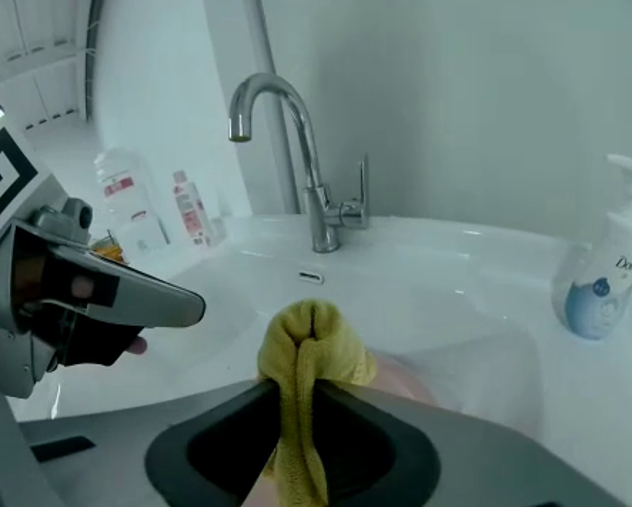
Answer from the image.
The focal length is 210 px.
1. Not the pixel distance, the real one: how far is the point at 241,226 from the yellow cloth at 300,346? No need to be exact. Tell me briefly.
Around 0.50 m.
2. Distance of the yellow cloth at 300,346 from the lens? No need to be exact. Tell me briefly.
Somewhere near 0.10 m.
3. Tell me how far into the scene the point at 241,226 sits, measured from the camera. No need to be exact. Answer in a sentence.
That's 0.55 m.
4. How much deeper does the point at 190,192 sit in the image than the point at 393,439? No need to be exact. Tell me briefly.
Approximately 0.44 m.
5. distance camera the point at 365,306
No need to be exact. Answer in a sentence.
I'd estimate 0.29 m.
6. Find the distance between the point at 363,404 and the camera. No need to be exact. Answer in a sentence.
The depth is 0.07 m.
